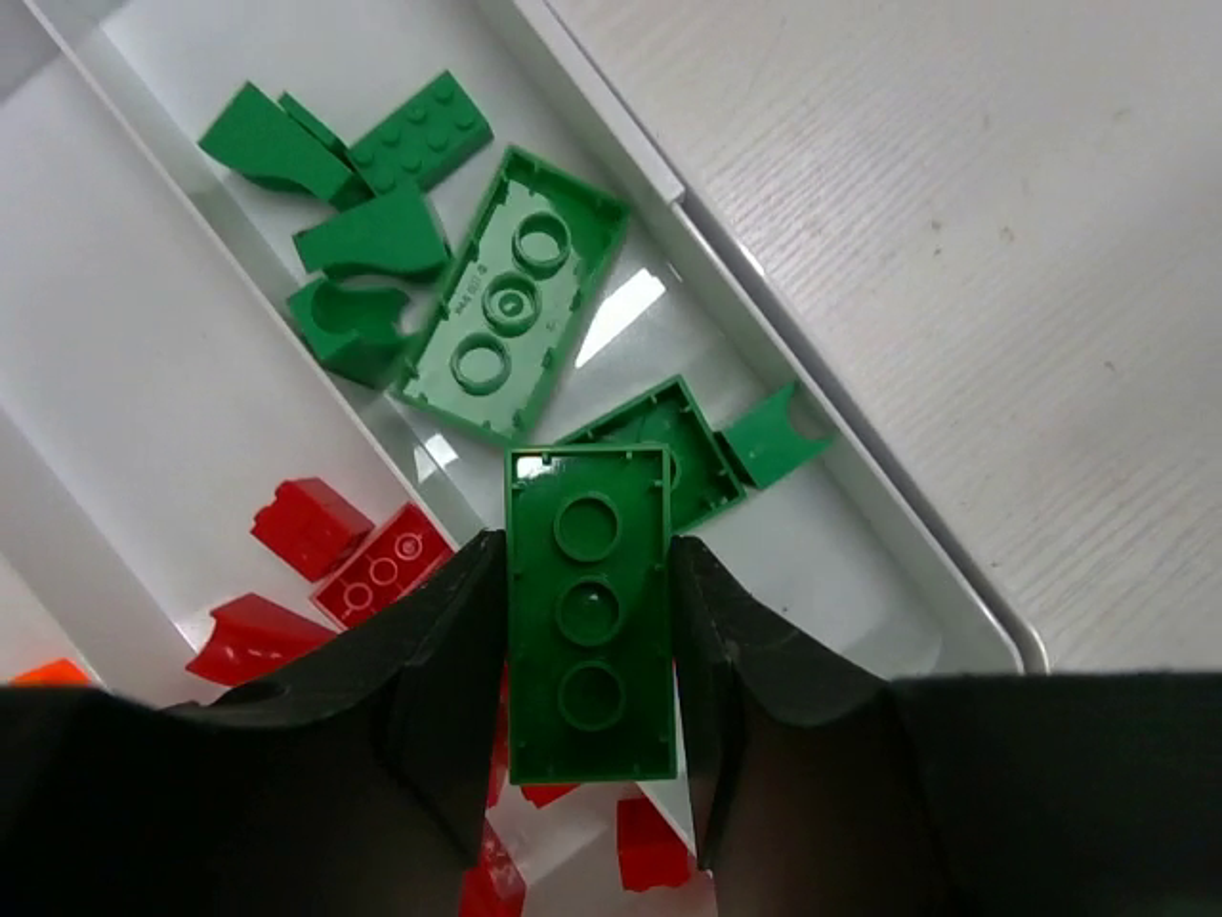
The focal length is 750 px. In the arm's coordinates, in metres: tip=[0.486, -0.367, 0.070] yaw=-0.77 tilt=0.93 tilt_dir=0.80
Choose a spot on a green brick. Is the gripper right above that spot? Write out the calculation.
Green brick: pixel (587, 507)
Going straight down, the gripper lands at: (587, 550)
Error right in the picture ≈ 0.001 m
Error up in the picture ≈ 0.009 m
Picture right, in the arm's axes = (cos(yaw), sin(yaw)) = (cos(-0.77), sin(-0.77)) = (0.718, -0.696)
Picture up, in the arm's axes = (-sin(yaw), cos(yaw)) = (0.696, 0.718)
Move = error right × picture right + error up × picture up = 0.001 × (0.718, -0.696) + 0.009 × (0.696, 0.718) = (0.007, 0.006) m
New position = tip + move = (0.486, -0.367) + (0.007, 0.006) = (0.493, -0.361) m
Length of the move = √(0.007² + 0.006²) = 0.009 m
Lined up (within 0.02 m)? 0.009 < 0.02, so yes
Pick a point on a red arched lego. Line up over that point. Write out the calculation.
Red arched lego: pixel (260, 635)
Going straight down, the gripper lands at: (587, 550)
Error right in the picture ≈ -0.078 m
Error up in the picture ≈ -0.021 m
Picture right, in the arm's axes = (cos(yaw), sin(yaw)) = (cos(-0.77), sin(-0.77)) = (0.718, -0.696)
Picture up, in the arm's axes = (-sin(yaw), cos(yaw)) = (0.696, 0.718)
Move = error right × picture right + error up × picture up = -0.078 × (0.718, -0.696) + (-0.021) × (0.696, 0.718) = (-0.071, 0.039) m
New position = tip + move = (0.486, -0.367) + (-0.071, 0.039) = (0.415, -0.328) m
Length of the move = √((-0.071)² + 0.039²) = 0.081 m
Lined up already (within 0.02 m)? 0.081 ≥ 0.02, so no
